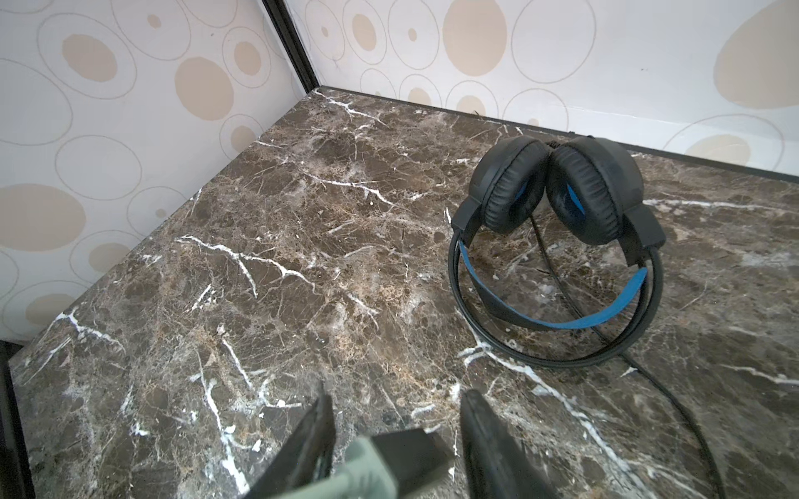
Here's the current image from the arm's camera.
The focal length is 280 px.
Suppose the black headset at (x=589, y=196) was accidentally set down in the dark block at (x=415, y=453)'s spot. To return it, should it go right or left in this view? Answer: right
If each object's y is its pixel distance from the top edge of the image, which is farther from zero, the dark block at (x=415, y=453) or the black headset at (x=589, y=196)? Answer: the dark block
Sliding a ruler held flat across the picture from its top edge downward, which of the dark block at (x=415, y=453) or the black headset at (x=589, y=196) does the ruler reach first? Answer: the black headset
If a gripper meant to grasp the leftmost of the black headset at (x=589, y=196) or the dark block at (x=415, y=453) in the image slipped onto the other one, which did it end up grasping? Answer: the black headset
